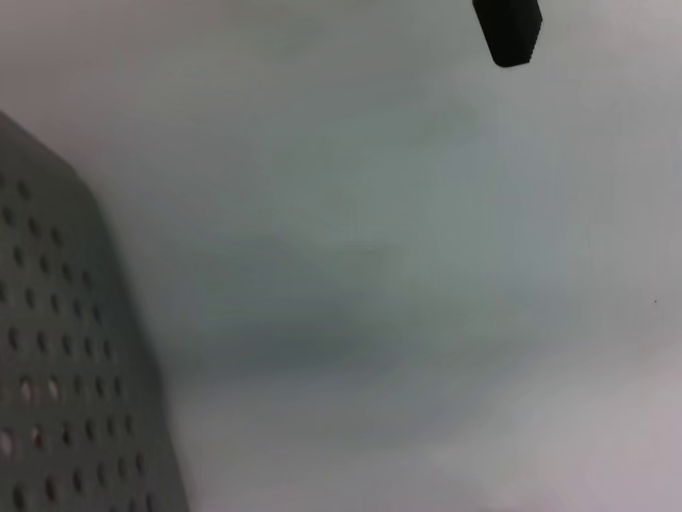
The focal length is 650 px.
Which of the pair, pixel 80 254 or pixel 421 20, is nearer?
pixel 80 254

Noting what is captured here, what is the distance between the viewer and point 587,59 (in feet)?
0.679

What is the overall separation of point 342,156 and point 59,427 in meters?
0.118

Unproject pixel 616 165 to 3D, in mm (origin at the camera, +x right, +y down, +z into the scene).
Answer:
(86, -29, 200)

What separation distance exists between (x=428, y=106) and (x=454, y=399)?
93mm

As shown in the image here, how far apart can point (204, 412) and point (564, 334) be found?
111mm

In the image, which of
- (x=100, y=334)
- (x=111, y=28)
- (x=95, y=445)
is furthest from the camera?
(x=111, y=28)

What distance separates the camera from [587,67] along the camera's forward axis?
0.207 metres

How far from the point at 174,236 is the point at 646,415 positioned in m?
0.153

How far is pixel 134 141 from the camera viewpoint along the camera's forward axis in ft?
0.726

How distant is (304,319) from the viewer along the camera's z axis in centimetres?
20.3

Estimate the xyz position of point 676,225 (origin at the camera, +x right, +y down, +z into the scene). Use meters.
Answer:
(0.102, -0.010, 0.195)

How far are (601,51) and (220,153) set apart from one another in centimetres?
12.6

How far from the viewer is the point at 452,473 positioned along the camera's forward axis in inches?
7.47

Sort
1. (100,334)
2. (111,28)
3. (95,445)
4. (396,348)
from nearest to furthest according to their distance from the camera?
(95,445), (100,334), (396,348), (111,28)

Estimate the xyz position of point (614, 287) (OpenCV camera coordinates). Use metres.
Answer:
(0.083, 0.008, 0.194)

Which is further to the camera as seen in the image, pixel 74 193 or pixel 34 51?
pixel 34 51

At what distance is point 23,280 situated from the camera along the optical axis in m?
0.143

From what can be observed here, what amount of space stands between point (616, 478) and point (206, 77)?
0.586 feet

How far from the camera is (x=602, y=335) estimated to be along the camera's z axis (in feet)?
0.629

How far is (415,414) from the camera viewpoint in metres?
0.194

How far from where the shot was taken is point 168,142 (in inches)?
8.65

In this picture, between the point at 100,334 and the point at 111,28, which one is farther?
the point at 111,28
